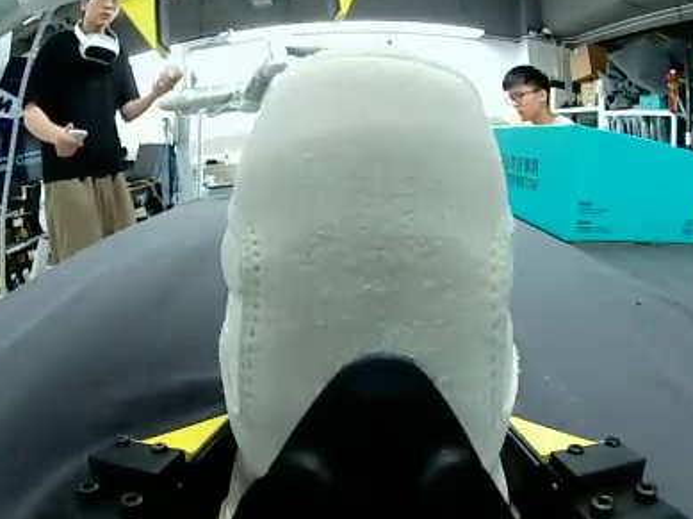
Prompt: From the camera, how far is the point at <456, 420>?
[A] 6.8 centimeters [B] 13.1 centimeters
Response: [A] 6.8 centimeters

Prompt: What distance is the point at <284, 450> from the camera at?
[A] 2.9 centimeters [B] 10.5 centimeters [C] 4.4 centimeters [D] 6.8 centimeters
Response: [D] 6.8 centimeters

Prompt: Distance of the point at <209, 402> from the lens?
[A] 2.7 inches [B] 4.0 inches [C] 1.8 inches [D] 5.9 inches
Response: [D] 5.9 inches

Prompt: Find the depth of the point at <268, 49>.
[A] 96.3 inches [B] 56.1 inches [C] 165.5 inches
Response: [B] 56.1 inches

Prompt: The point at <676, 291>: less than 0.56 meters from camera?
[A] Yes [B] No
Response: [A] Yes

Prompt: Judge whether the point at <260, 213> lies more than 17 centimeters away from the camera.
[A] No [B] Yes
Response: [A] No

